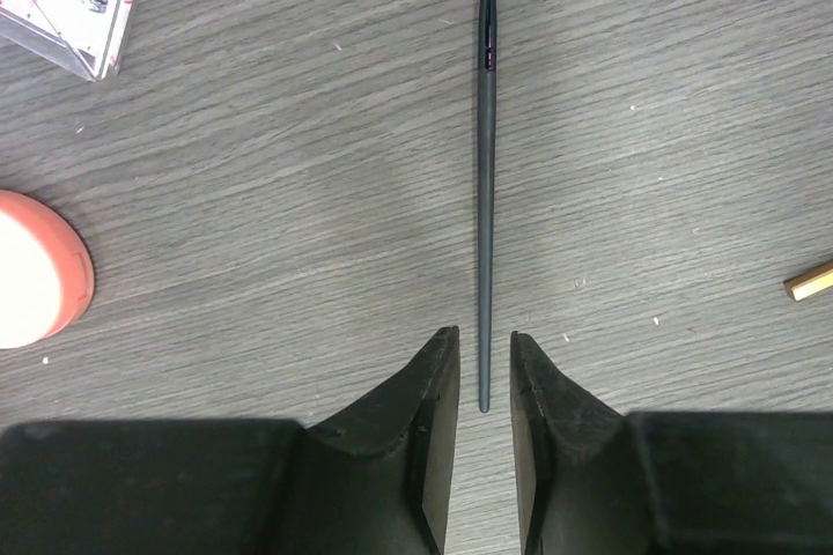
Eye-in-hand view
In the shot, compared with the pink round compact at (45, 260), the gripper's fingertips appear lower.
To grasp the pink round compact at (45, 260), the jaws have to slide left.
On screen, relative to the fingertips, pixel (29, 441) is lower.
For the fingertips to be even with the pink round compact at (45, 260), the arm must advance 3 centimetres.
